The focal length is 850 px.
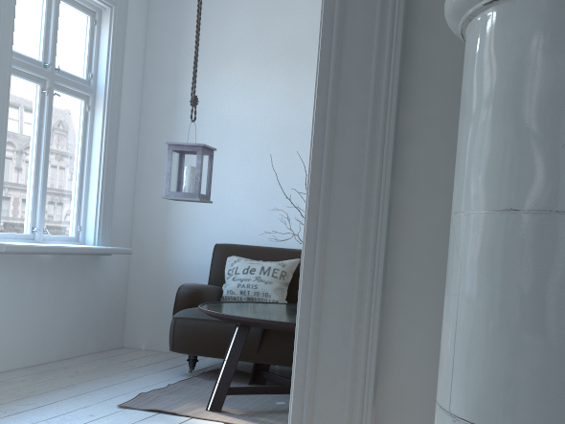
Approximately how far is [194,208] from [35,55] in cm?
160

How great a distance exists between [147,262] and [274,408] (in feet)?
7.30

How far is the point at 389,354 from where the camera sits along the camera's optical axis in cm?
178

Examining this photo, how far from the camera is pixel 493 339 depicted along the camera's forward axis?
3.97ft

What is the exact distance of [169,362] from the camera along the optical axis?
575cm

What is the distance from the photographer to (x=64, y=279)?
550 cm

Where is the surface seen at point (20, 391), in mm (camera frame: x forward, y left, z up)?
(4371, 1351, -929)

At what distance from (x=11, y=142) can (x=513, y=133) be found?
14.0 feet

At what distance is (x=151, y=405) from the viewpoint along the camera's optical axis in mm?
4246

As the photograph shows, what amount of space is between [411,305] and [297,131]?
14.2ft

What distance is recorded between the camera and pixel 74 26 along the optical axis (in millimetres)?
5605

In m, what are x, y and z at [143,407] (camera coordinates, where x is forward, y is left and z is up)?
(4.19, 0.69, -0.97)

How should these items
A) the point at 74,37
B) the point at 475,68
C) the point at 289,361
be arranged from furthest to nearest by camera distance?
the point at 74,37 → the point at 289,361 → the point at 475,68

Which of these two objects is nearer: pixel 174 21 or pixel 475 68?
pixel 475 68

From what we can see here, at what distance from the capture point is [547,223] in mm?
1150

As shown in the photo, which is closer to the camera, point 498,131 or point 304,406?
point 498,131

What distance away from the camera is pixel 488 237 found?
1.24 m

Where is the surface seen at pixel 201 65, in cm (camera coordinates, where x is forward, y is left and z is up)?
(627, 59, 106)

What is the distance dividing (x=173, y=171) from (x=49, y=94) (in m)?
1.07

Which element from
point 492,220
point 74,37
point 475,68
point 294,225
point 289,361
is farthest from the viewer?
point 294,225

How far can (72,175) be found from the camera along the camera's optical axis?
5676 mm

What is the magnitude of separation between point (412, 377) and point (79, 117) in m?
4.39

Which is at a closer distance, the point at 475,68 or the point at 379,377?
the point at 475,68
